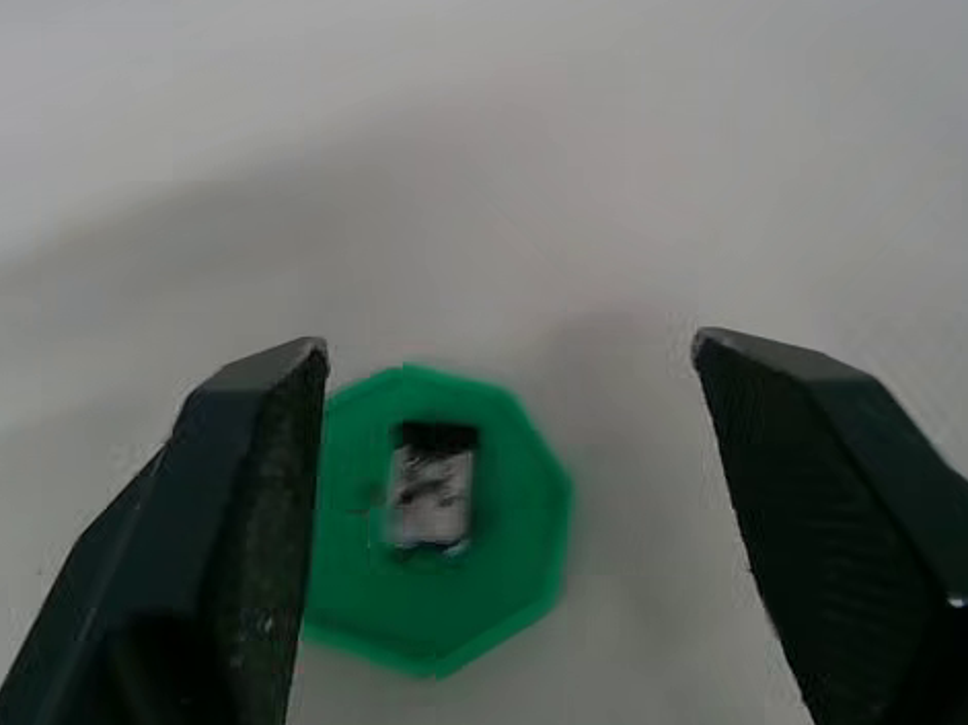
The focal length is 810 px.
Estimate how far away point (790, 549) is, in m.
0.07
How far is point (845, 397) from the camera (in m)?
0.07
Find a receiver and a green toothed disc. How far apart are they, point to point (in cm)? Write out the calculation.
Receiver: pixel (430, 487), depth ≈ 12.4 cm
Green toothed disc: pixel (496, 559), depth ≈ 11.9 cm
Offset in the image plane ≈ 1.4 cm
Depth offset = 12.4 - 11.9 = 0.5 cm
Total distance = √(offset in the image plane² + depth offset²) = √(1.4² + 0.5²) = 1.5 cm
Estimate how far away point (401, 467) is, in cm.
12.6
